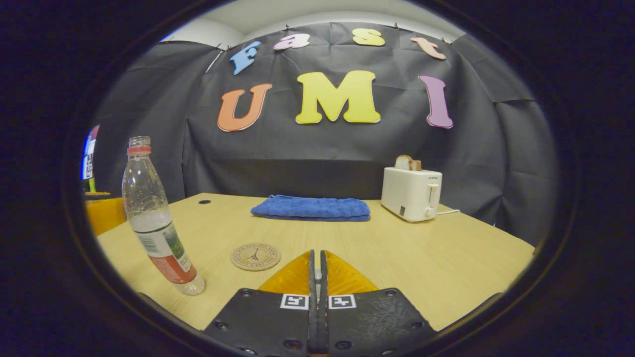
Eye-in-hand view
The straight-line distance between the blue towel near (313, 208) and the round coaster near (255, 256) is 27 centimetres.
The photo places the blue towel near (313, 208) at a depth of 49 centimetres.
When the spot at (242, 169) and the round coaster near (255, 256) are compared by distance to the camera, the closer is the round coaster near (255, 256).
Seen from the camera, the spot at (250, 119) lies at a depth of 71 centimetres.
